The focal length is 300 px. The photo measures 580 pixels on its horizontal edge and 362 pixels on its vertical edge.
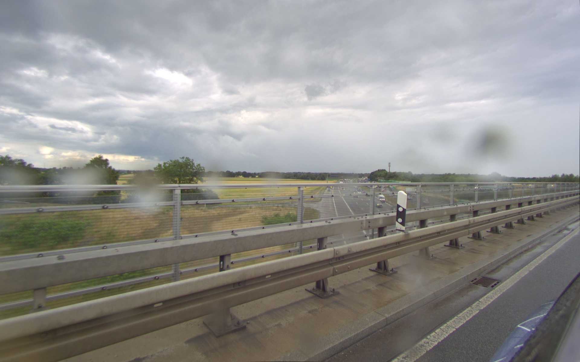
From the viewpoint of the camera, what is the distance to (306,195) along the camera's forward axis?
4.83m

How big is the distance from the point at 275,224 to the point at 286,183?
134ft

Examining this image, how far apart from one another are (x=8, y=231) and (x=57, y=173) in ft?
97.4

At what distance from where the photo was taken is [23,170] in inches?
2952

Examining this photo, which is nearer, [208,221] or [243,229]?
[243,229]

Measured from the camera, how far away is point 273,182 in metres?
4.35

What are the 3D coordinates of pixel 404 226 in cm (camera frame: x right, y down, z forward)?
(272, 109, 689)

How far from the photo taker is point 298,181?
471cm

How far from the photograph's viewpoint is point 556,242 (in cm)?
704

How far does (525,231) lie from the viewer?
793cm

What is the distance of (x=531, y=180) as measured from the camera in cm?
1427

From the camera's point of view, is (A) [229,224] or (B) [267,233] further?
(A) [229,224]

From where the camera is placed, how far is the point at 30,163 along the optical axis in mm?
77469

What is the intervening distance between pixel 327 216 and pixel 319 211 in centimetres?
6934

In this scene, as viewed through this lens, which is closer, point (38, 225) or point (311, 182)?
point (311, 182)

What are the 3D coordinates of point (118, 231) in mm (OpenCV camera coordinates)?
(-27513, 8486, 49234)

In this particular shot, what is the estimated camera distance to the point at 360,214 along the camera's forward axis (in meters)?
5.77

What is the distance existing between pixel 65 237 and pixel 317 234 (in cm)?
4223

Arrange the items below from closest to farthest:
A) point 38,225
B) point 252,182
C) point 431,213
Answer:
point 252,182
point 431,213
point 38,225

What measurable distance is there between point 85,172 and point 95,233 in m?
35.7

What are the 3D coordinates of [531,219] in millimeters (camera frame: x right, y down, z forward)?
(8265, 1366, 10111)

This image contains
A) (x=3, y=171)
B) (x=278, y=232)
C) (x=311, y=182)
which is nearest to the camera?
(x=311, y=182)

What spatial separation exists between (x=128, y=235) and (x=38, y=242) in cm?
1945
